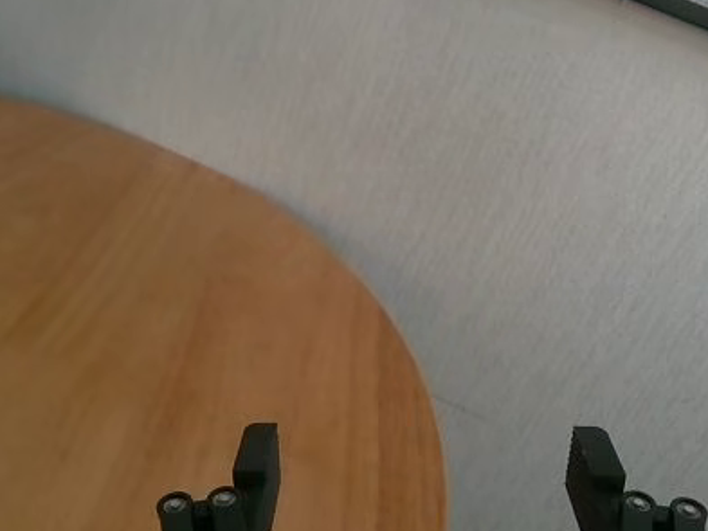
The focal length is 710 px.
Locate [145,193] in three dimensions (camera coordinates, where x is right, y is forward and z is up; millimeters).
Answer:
(-153, 526, 53)

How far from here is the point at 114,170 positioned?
21.28 inches

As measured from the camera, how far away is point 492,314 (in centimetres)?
57.5

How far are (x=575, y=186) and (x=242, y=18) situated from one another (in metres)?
0.279

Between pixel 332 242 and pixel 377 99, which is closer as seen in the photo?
pixel 377 99

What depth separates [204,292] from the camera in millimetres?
443

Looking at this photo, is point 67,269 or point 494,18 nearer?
point 67,269

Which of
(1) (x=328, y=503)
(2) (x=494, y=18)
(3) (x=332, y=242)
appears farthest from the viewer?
(3) (x=332, y=242)

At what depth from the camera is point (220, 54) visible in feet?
1.819

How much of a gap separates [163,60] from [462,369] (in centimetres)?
35.3

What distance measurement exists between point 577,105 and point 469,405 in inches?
10.69

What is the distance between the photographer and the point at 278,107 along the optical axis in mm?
559

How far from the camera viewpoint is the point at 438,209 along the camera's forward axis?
21.80 inches

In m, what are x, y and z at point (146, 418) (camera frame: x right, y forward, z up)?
(-0.098, 0.341, -0.073)

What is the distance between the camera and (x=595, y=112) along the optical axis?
0.490 metres

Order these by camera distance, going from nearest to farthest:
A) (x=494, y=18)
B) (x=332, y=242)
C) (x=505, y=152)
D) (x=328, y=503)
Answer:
(x=328, y=503) → (x=494, y=18) → (x=505, y=152) → (x=332, y=242)

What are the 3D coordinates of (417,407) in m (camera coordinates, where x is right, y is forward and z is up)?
(0.037, 0.411, -0.082)

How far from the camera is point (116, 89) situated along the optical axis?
59.3 centimetres

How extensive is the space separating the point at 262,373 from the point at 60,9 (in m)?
0.375

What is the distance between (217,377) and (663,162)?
33.6 centimetres

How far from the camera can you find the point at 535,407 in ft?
1.964

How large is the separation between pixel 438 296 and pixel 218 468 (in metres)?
0.295

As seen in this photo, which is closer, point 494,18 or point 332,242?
point 494,18
